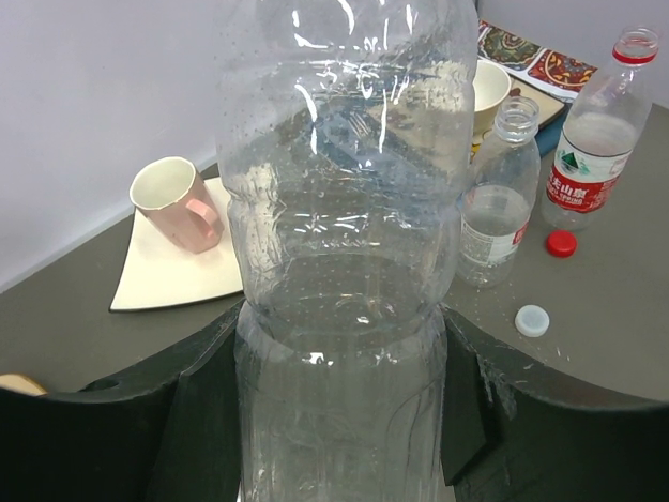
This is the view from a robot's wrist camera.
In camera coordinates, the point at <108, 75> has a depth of 55 cm.
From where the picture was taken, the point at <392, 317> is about 11 cm away.
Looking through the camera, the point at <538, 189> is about 53 cm away.
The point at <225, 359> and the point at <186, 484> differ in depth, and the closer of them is the point at <186, 484>.
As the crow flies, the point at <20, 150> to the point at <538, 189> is 68 cm.
